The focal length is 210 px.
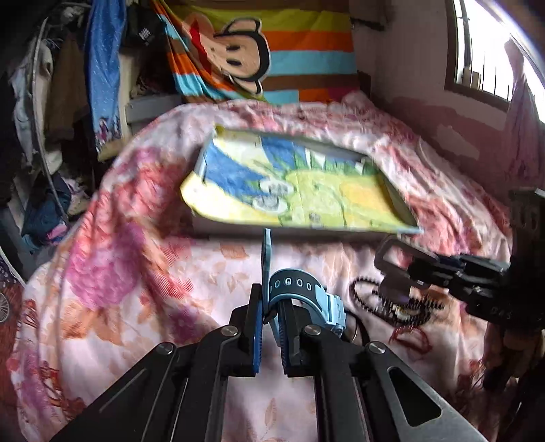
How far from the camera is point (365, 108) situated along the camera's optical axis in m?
1.219

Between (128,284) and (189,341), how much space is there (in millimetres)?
92

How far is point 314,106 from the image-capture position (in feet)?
4.109

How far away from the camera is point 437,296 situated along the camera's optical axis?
20.2cm

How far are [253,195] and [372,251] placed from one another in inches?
7.57

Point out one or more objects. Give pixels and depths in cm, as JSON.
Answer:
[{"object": "blue watch", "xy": [299, 292], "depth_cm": 10.3}]

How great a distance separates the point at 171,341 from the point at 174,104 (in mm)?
1260

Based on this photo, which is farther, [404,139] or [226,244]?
[404,139]

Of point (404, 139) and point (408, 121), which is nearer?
point (404, 139)

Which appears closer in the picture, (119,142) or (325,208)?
(325,208)

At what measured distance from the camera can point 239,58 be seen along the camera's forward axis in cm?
107.2

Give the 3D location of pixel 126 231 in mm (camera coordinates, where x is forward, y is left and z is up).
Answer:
(214, 175, 7)

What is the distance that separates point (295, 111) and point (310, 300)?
134.5 cm

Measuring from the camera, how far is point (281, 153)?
1.279 feet

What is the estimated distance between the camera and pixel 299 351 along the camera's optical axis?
0.235ft

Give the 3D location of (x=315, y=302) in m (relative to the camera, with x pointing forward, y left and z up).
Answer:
(0.107, -0.025, -0.035)

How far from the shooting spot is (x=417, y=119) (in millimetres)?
1036

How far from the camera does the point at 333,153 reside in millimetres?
425
